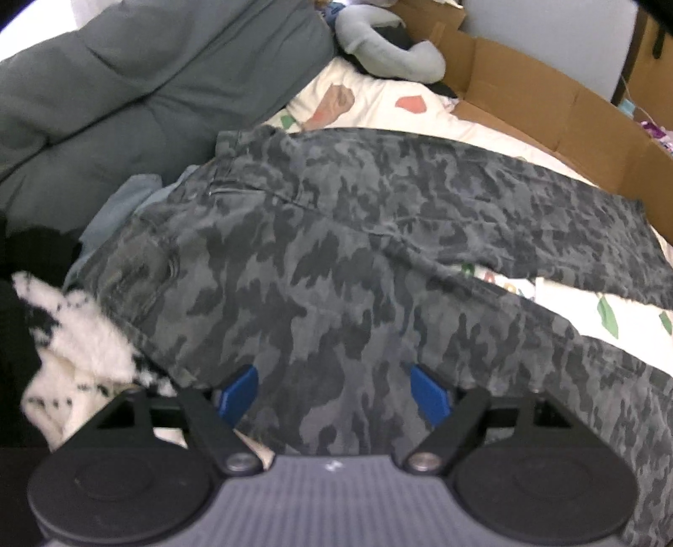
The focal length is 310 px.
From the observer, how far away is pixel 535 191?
0.474 metres

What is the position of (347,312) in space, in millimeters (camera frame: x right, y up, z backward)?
(9, -27, -342)

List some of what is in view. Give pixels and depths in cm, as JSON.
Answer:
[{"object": "fluffy black-and-white garment", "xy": [84, 337], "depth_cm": 24.0}, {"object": "cardboard box", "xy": [547, 105], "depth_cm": 53.5}, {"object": "grey duvet", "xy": [147, 84], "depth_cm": 35.5}, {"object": "cream patterned quilt", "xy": [421, 114], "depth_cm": 56.8}]

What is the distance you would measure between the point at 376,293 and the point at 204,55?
19.59 inches

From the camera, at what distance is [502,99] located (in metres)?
0.618

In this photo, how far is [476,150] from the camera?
20.54 inches

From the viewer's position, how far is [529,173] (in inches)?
19.48

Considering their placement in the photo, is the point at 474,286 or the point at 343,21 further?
the point at 343,21

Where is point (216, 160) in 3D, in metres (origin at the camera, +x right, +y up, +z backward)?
(-0.194, 0.203, -0.440)

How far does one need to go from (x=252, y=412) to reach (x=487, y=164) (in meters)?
0.556

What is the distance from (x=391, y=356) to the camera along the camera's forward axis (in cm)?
32.2

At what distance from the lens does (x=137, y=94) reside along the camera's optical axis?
35.0 centimetres

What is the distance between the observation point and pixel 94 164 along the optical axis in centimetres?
34.7

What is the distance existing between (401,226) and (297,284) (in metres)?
0.172

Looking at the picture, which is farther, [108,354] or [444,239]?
[444,239]

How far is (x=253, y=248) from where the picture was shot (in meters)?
0.350

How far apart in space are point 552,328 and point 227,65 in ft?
2.176

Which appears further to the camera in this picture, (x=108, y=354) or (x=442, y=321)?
(x=442, y=321)
